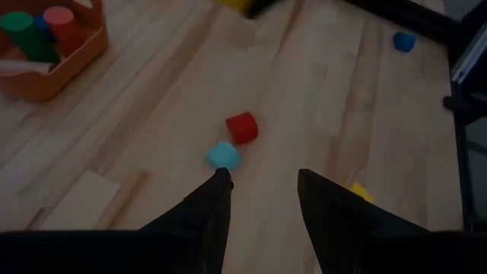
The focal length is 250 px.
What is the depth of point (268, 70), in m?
0.392
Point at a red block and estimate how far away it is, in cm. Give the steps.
Pixel: (243, 127)
Endpoints: (238, 115), (247, 142)
Size in the image = sqrt((247 - 238)^2 + (142 - 115)^2) = 28 px
Physical size ≈ 3.7 cm
Depth = focal length * physical size / size in the image = 250 * 3.7 / 28 = 33.0 cm
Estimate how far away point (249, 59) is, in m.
0.395
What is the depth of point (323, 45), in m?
0.449
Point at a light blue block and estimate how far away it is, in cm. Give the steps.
Pixel: (223, 155)
Endpoints: (213, 146), (235, 168)
Size in the image = sqrt((235 - 213)^2 + (168 - 146)^2) = 31 px
Physical size ≈ 3.9 cm
Depth = focal length * physical size / size in the image = 250 * 3.9 / 31 = 31.5 cm
